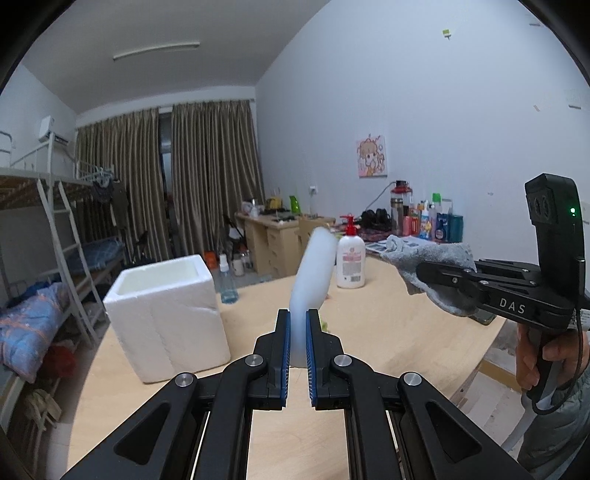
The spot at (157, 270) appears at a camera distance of 0.40 m.
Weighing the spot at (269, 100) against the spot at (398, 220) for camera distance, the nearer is the spot at (398, 220).
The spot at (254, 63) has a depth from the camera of 2.47 m.
